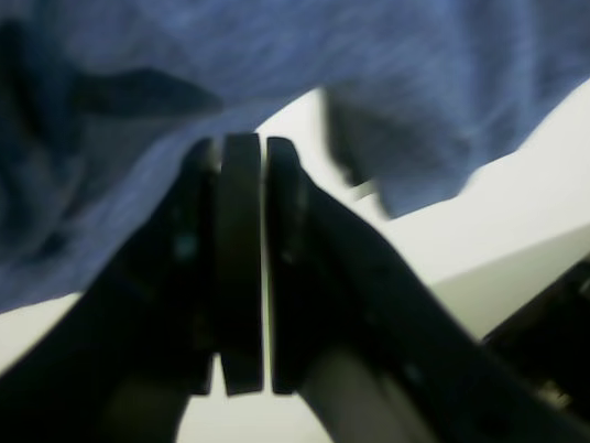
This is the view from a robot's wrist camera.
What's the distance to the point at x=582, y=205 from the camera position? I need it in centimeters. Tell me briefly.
33.2 cm or so.

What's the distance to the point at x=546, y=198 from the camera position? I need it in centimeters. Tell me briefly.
30.1 cm or so.

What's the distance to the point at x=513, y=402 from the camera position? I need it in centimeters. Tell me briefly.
6.1 cm or so.

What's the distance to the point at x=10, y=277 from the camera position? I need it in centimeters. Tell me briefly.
14.7 cm or so.

